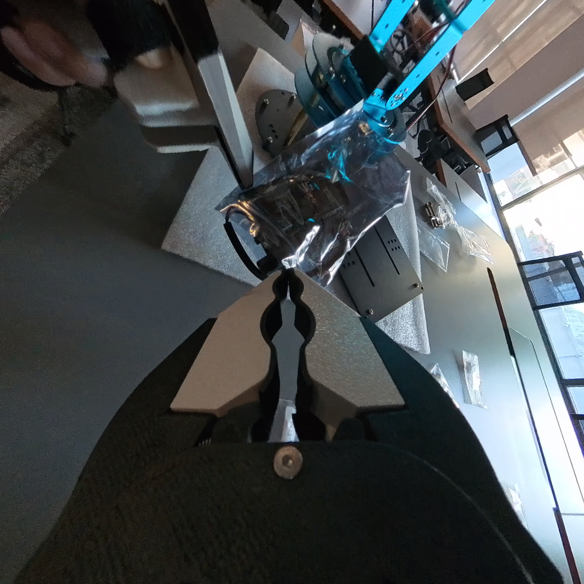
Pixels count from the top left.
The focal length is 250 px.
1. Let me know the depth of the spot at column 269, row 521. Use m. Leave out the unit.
0.043
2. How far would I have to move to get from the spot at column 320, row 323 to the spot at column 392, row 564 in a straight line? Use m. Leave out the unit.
0.062
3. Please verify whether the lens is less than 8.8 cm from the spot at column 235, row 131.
no
